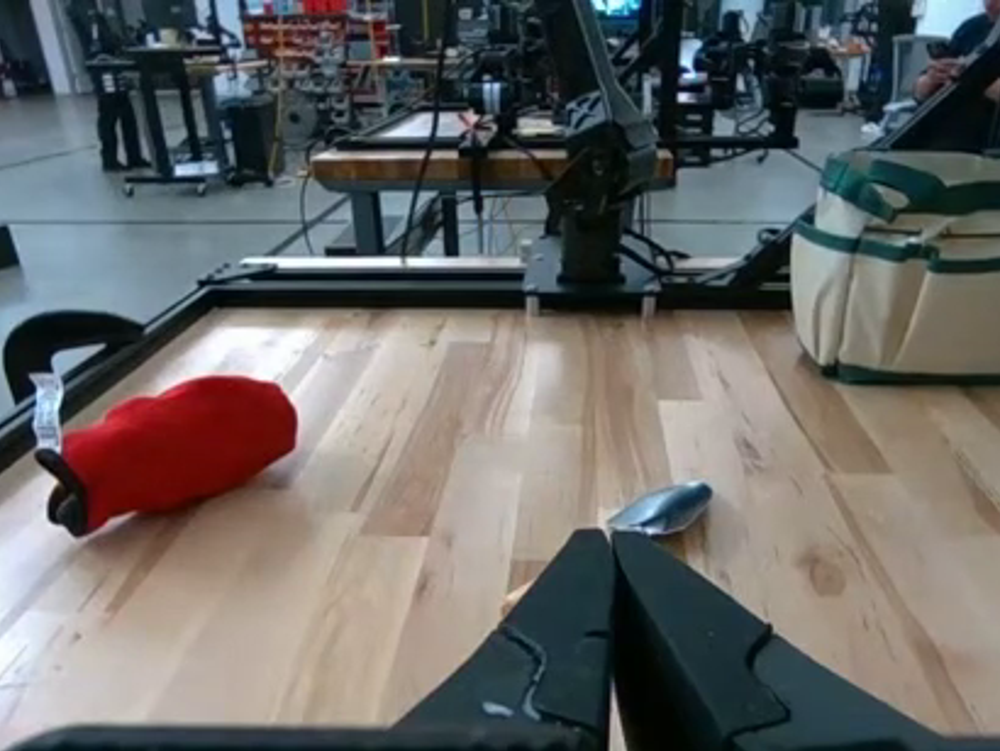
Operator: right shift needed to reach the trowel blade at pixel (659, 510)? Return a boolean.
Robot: true
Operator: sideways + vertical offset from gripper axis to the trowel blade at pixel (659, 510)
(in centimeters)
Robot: 5.0 cm to the right, 11.6 cm down
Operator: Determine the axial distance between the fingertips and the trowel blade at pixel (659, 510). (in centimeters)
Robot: 28.0 cm
